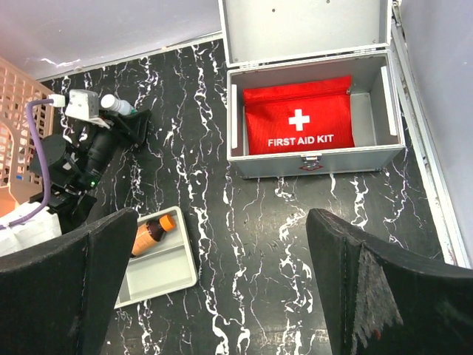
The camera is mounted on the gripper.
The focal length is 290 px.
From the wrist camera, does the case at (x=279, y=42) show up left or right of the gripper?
right

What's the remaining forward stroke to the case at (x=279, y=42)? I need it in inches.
around 15.9 in

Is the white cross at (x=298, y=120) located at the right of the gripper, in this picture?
yep

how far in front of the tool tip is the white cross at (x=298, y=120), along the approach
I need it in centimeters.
around 32.0 cm

